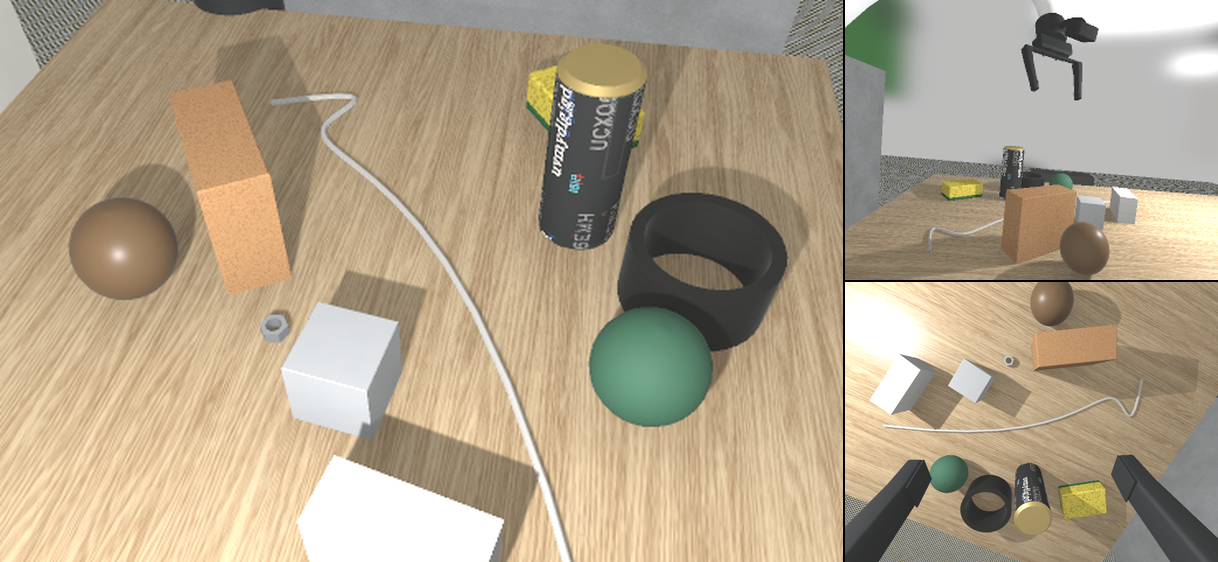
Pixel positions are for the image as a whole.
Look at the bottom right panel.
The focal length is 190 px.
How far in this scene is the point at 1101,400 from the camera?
36.1 cm

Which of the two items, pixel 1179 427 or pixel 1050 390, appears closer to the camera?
pixel 1050 390

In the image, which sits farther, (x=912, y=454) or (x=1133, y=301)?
(x=912, y=454)

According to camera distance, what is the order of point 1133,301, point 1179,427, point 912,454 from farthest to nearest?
point 1179,427
point 912,454
point 1133,301

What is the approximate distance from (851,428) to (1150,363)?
0.572m

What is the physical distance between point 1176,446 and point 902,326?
56.2 centimetres

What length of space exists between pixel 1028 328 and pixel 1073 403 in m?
0.158

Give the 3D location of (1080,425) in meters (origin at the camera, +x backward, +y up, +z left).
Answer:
(-0.374, -0.006, -0.096)

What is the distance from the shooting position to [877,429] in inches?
13.70

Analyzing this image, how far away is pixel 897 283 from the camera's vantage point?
0.301m

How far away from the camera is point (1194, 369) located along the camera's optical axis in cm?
36.6

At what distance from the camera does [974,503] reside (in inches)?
15.48

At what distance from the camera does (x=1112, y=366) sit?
0.354m

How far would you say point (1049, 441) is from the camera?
37.6 centimetres

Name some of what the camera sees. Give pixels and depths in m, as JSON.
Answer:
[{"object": "nut", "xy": [1007, 357], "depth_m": 0.330}, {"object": "block", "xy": [902, 385], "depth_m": 0.281}, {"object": "cube", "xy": [972, 381], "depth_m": 0.294}, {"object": "can", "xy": [1031, 500], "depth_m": 0.256}, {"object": "box", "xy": [1074, 347], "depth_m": 0.254}, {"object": "ball", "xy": [1052, 302], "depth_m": 0.266}]

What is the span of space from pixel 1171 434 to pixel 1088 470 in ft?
0.589

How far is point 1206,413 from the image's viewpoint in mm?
581

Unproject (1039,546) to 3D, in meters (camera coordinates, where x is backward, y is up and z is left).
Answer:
(-0.426, -0.280, -0.016)
